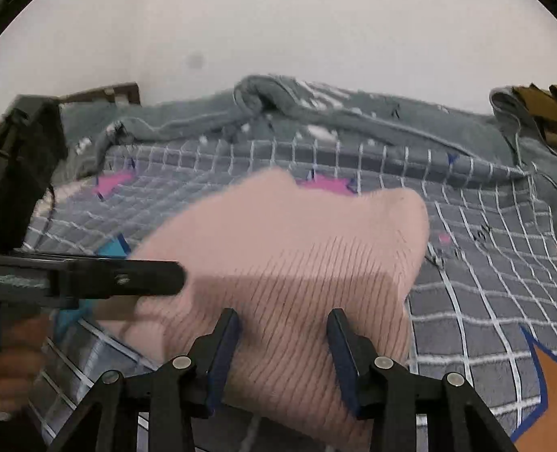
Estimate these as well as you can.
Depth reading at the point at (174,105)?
Approx. 64.6 centimeters
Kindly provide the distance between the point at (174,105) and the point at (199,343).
Approx. 75.4 centimeters
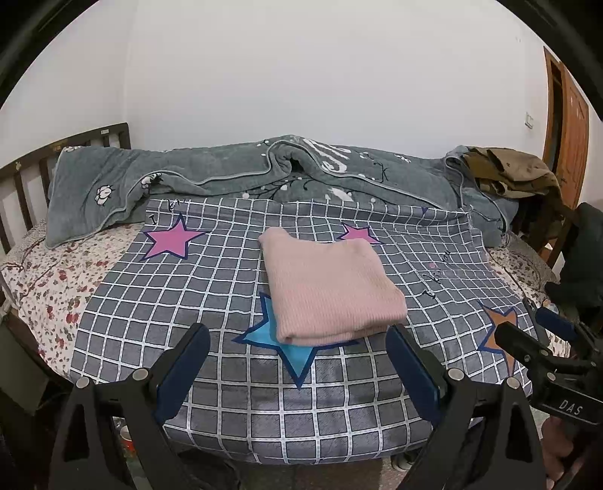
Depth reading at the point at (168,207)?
Approx. 53.6 centimeters
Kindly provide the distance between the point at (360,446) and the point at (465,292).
Approx. 38.1 centimeters
